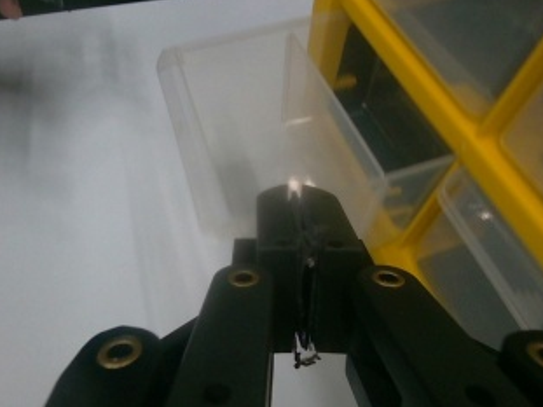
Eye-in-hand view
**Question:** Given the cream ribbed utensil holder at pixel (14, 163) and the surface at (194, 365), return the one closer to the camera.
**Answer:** I can't tell, because I don't see any cream ribbed utensil holder.

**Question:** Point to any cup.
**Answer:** I can't find the cup in this picture.

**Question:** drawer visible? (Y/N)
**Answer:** Y.

